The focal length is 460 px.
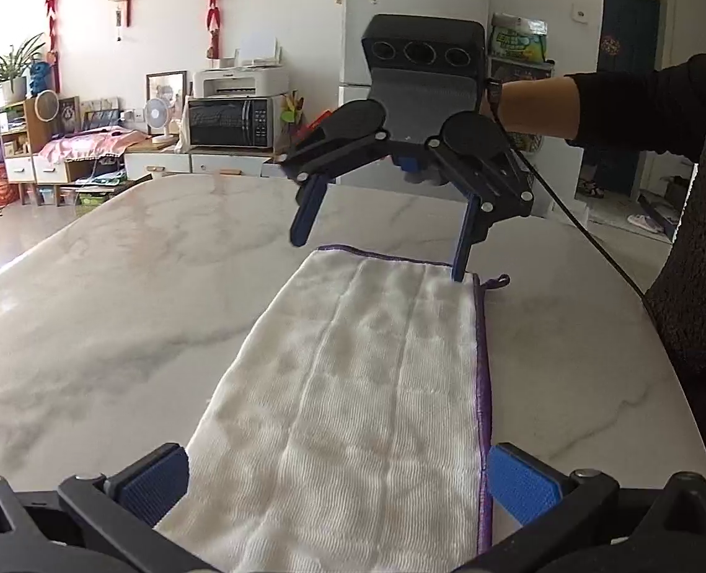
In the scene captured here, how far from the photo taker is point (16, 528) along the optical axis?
0.057 metres

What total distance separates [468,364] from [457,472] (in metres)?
0.066

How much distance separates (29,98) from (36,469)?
11.206 ft

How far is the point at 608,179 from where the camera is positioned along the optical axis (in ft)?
11.546

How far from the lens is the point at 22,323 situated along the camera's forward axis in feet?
0.753

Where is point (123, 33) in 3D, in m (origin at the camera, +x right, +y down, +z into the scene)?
(-1.371, -1.596, 2.262)

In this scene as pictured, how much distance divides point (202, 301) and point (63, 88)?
327.4cm

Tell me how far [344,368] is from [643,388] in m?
0.161

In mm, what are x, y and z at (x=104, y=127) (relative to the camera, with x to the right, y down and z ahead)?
(-1583, -1071, 2552)

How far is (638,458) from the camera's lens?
0.539ft

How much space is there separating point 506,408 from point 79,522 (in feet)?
0.568

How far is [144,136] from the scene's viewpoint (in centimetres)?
244.8

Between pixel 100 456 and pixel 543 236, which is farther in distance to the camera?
pixel 543 236

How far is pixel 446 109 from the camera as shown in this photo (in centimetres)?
27.0

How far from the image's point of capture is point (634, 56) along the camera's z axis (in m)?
2.742

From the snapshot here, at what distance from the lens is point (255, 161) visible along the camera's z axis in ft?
6.792

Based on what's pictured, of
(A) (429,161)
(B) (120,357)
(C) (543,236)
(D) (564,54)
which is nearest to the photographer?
(B) (120,357)

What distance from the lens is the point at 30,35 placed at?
234.6 cm

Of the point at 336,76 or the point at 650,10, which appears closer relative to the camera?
the point at 336,76

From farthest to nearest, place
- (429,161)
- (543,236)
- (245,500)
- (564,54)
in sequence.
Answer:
(564,54) → (543,236) → (429,161) → (245,500)

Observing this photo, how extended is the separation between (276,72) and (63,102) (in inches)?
67.94

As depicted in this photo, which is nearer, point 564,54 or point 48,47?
point 564,54

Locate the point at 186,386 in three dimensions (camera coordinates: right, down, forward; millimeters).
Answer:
(-75, 44, 195)
